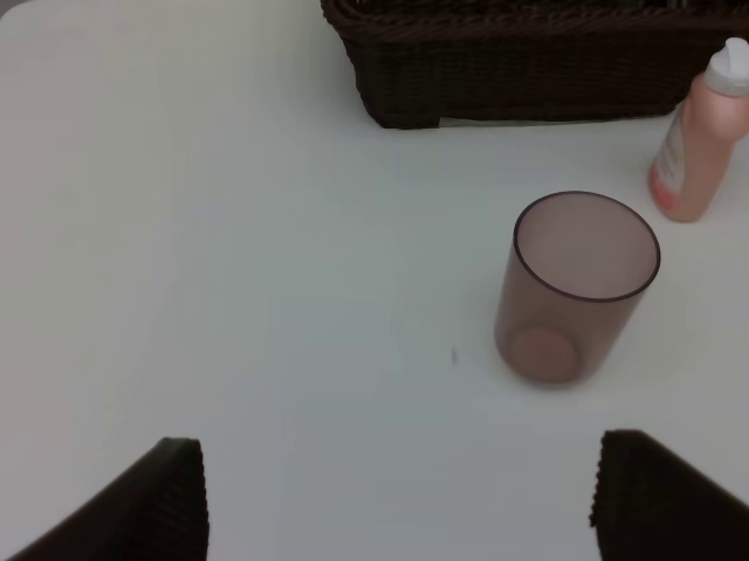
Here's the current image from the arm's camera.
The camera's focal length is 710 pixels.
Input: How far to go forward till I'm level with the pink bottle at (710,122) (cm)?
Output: 32.1 cm.
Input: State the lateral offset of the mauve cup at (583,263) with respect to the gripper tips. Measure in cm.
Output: Right 10.5 cm.
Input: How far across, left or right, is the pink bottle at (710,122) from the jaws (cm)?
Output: Right 19.2 cm.
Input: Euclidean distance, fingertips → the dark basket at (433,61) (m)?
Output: 0.390 m.
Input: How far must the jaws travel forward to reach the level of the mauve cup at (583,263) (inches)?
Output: 9.8 in.
